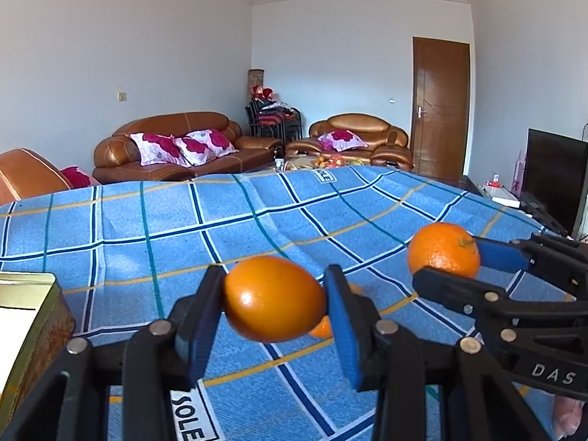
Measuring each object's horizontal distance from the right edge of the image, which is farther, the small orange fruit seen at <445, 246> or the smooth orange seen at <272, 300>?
The smooth orange.
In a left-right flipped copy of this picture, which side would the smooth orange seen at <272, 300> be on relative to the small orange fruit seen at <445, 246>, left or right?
Right.
